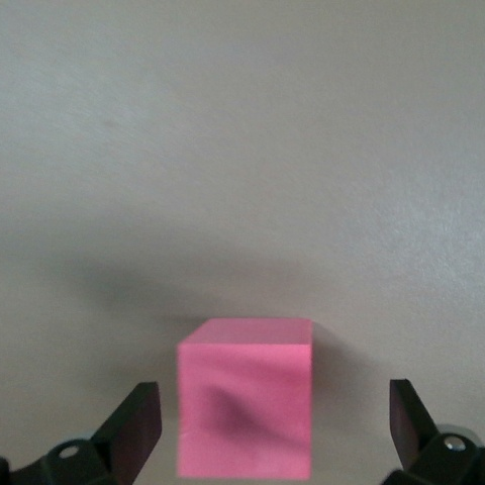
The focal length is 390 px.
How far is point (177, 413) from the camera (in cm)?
22.8
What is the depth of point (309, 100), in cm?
22.9
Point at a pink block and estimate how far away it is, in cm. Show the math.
Location: (244, 368)
Edges: (179, 399), (310, 399)
Span in the image = 310 - 179 = 131 px
Real span ≈ 5.7 cm
Distance from the camera = focal length · real span / span in the image = 390 · 5.7 / 131 = 17.0 cm
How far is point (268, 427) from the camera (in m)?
0.167
